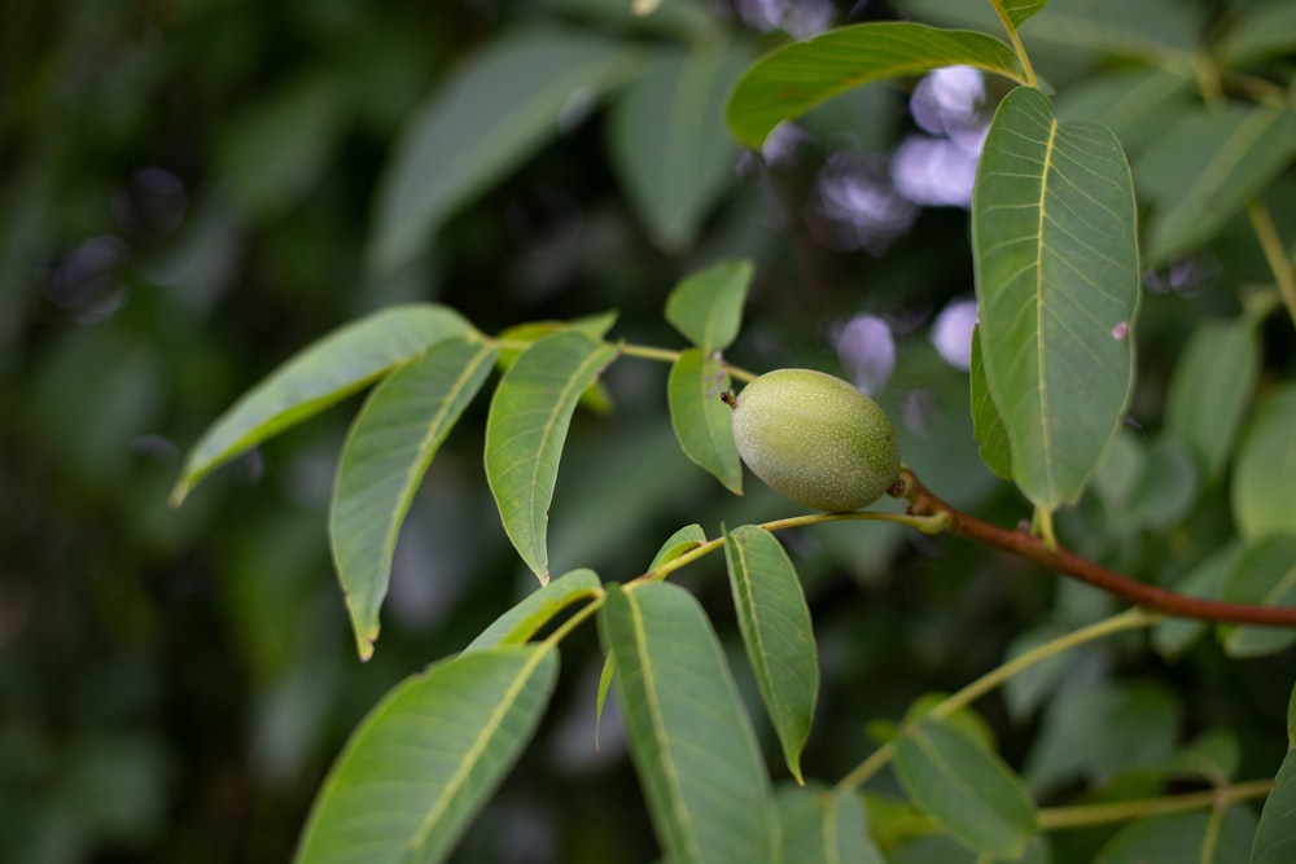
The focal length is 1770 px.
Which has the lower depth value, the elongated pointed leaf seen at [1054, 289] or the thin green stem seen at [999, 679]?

The nearer one is the elongated pointed leaf.

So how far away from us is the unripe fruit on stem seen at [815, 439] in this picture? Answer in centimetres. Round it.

40 cm, roughly.

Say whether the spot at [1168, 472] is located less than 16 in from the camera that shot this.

Nope

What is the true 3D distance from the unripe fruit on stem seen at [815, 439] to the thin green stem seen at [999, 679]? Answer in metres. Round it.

Estimated: 0.16 m.

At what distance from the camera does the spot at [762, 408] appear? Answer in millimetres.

Maybe 404 mm.

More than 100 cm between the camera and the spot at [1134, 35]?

Nope

